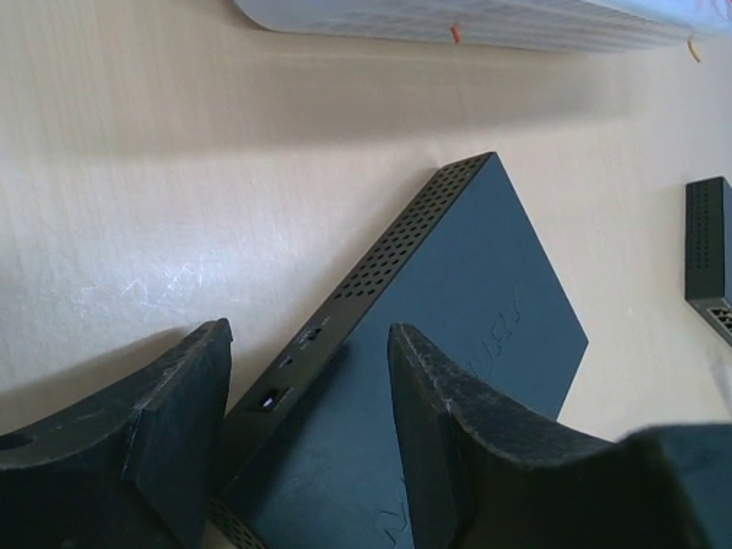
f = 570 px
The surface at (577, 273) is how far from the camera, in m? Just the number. 0.309
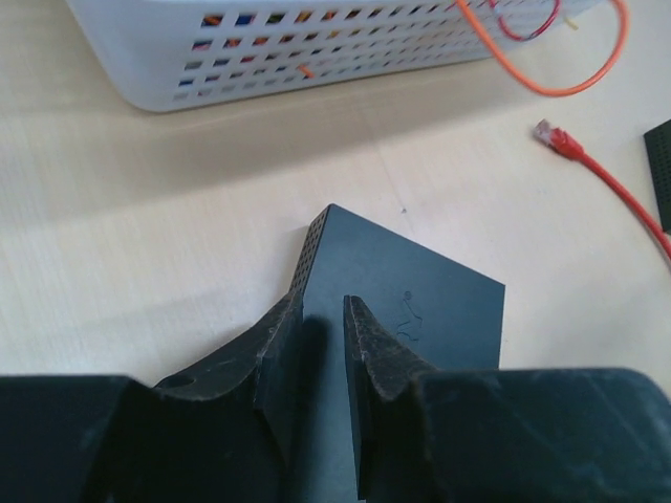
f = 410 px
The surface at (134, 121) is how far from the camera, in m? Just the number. 0.175
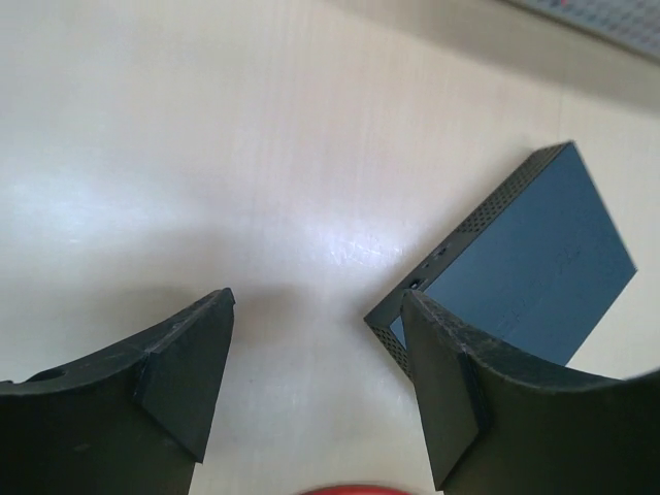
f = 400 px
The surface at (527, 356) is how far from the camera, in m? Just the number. 0.085
